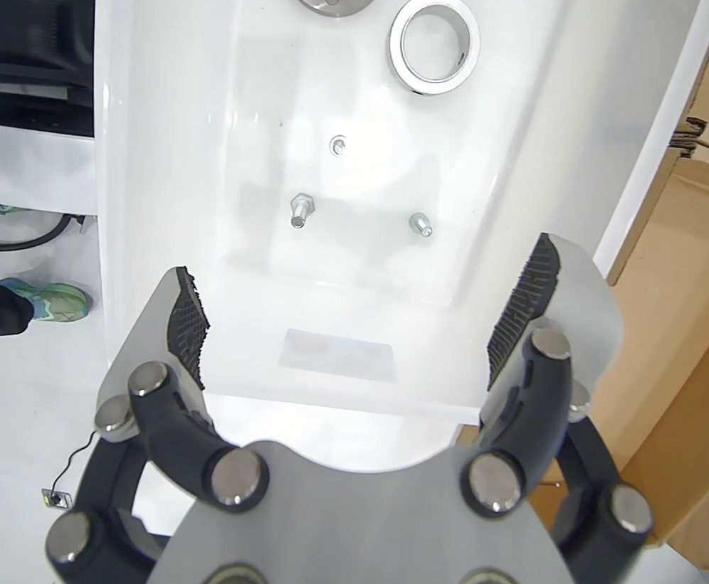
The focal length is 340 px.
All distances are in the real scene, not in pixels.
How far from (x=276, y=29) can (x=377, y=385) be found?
194 mm

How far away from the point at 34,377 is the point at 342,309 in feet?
4.141

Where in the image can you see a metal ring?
(433, 42)

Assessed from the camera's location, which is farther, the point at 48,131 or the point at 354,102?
the point at 48,131

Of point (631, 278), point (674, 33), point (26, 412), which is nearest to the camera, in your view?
point (674, 33)

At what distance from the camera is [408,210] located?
0.217 meters

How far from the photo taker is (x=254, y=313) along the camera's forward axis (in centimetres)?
25.1

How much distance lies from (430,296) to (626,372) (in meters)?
0.204

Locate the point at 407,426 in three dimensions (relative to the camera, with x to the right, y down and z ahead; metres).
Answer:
(0.043, 0.115, 0.305)

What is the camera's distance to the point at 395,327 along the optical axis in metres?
0.258

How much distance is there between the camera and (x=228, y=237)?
8.80 inches

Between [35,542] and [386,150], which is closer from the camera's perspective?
[386,150]

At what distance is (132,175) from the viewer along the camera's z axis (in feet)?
0.443

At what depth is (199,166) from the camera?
196 mm

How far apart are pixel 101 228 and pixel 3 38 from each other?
608mm

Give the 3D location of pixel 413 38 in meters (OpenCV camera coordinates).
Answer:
(0.031, -0.140, 0.170)

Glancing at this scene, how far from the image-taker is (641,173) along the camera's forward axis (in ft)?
0.385

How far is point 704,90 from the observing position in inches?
7.15
